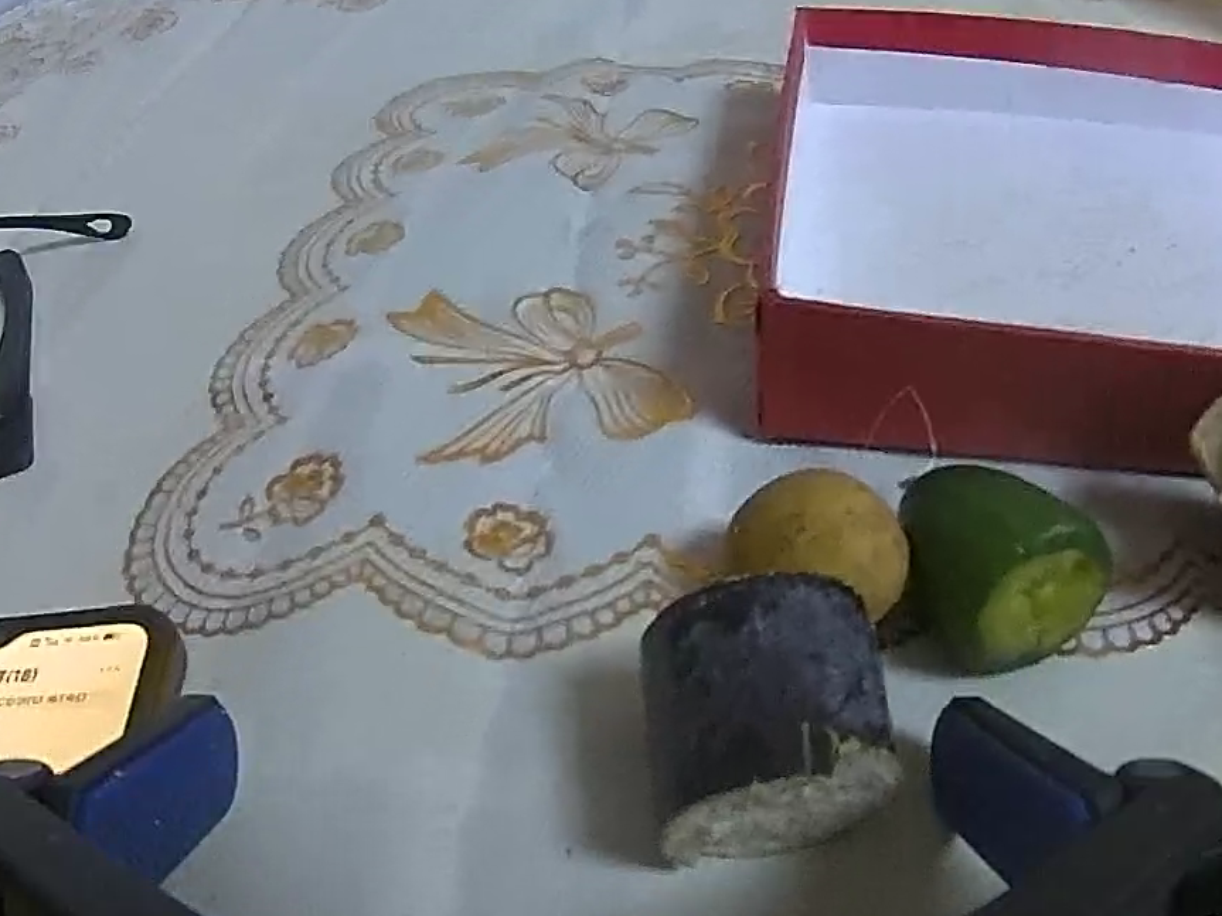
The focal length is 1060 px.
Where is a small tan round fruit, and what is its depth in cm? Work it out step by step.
Pixel: (816, 520)
Endpoints: (739, 508), (908, 561)
Size in the image = sqrt((908 - 739)^2 + (561 - 508)^2) = 177 px
Actual size ≈ 2.9 cm
Depth = focal length * actual size / size in the image = 1060 * 2.9 / 177 = 17.4 cm
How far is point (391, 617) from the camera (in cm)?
18.6
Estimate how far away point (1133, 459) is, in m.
0.193
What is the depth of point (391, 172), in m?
0.330
